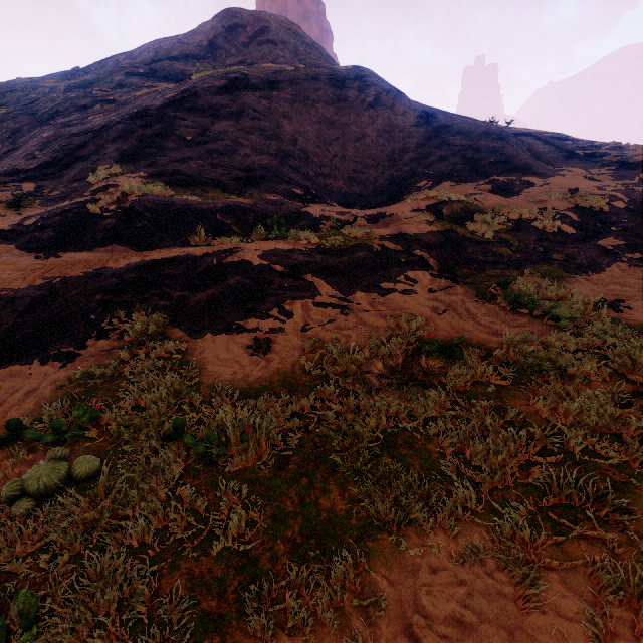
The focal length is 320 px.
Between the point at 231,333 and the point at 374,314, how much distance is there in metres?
2.60

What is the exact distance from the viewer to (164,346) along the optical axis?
5.02m

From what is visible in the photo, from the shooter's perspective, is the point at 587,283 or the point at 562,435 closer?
the point at 562,435

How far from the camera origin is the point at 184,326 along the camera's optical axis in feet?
18.3

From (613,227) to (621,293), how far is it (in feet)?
14.4

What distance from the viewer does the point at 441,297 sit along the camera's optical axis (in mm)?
6617

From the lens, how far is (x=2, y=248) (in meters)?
7.77

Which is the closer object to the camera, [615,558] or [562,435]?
[615,558]

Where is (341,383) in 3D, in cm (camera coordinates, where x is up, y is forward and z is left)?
(-81, 423, -26)

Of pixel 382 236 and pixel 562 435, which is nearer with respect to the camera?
pixel 562 435

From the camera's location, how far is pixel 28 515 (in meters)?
2.67

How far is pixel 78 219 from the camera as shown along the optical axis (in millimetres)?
8188

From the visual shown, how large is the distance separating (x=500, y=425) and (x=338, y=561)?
2175mm

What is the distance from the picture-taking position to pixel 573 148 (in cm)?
1645

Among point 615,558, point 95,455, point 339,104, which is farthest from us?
point 339,104

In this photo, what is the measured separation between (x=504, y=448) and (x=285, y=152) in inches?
531

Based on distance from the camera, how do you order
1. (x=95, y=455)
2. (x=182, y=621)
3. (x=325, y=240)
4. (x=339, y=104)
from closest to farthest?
(x=182, y=621)
(x=95, y=455)
(x=325, y=240)
(x=339, y=104)

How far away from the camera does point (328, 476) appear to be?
2834 mm

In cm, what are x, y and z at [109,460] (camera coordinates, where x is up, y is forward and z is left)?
(-139, 322, 213)

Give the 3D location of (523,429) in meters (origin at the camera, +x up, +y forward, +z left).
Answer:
(-0.99, 2.93, -1.85)

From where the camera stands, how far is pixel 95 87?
2077 cm

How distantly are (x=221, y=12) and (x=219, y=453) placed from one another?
39.0 metres

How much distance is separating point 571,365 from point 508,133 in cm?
1684
